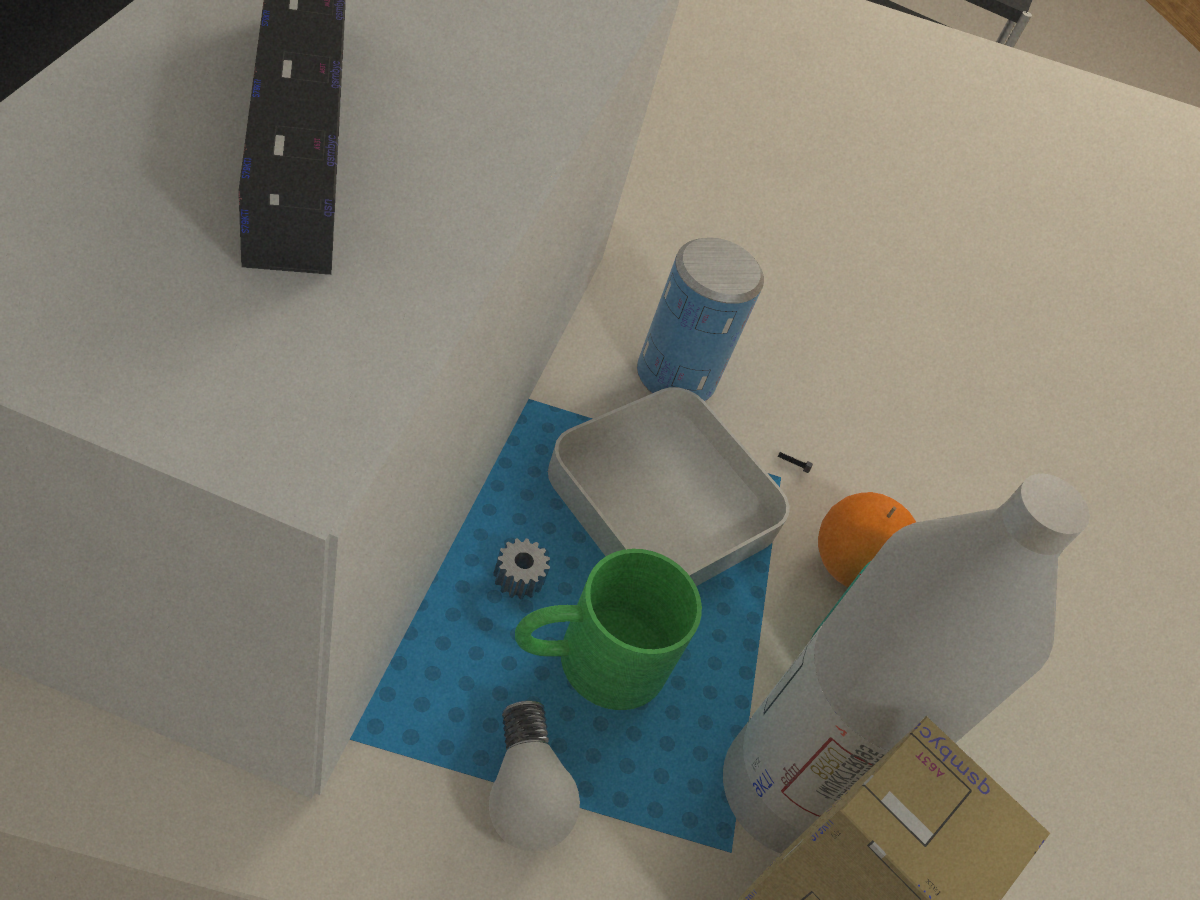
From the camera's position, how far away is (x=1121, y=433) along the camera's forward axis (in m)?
0.97

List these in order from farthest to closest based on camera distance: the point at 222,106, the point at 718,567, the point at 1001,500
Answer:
the point at 1001,500 > the point at 718,567 > the point at 222,106

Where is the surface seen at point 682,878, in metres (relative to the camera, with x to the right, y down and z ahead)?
(0.048, 0.248, 0.645)

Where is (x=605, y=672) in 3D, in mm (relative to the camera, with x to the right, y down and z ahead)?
(3, 133, 668)

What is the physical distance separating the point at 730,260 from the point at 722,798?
0.37m

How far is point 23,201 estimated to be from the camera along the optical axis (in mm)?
491

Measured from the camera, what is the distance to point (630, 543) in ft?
2.55

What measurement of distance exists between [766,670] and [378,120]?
16.67 inches

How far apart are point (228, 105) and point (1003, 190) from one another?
33.74 inches

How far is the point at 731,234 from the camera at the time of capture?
3.333 ft

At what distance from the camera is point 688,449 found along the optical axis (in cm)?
84.2

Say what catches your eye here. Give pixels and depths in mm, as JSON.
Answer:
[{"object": "bottle", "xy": [907, 655], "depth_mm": 497}, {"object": "tray", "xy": [668, 484], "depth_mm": 817}]

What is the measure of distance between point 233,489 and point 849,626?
28.9 cm

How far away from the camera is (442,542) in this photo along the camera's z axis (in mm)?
700

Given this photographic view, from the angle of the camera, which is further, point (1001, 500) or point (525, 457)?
point (1001, 500)

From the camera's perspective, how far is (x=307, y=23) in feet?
1.77

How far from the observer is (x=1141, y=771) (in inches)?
29.91

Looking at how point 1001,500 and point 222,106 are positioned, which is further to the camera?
point 1001,500
